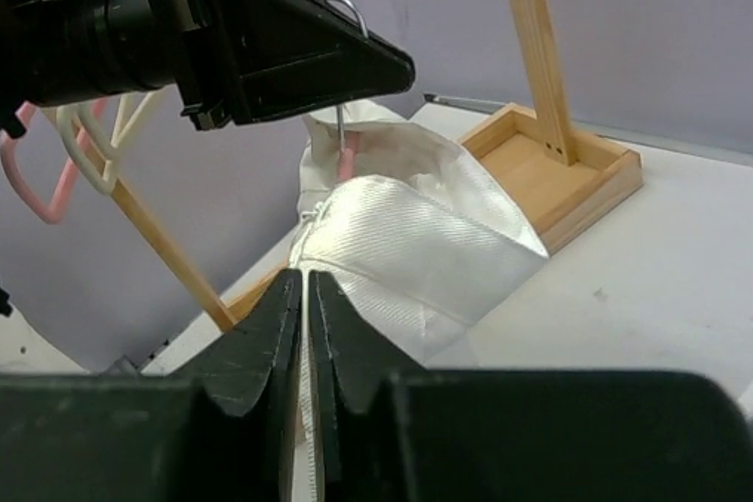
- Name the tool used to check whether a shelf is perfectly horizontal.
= A spirit level
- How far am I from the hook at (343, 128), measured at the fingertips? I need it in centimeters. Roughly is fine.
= 18
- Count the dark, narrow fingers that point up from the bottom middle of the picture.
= There are two dark fingers there.
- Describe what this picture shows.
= Black robot grippers are working with a white fabric item on a pink hanger, with a wooden rack and more hangers on a white table.
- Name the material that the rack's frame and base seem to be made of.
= Light-coloured wood
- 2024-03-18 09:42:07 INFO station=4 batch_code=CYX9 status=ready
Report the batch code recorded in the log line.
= The batch code is CYX9.
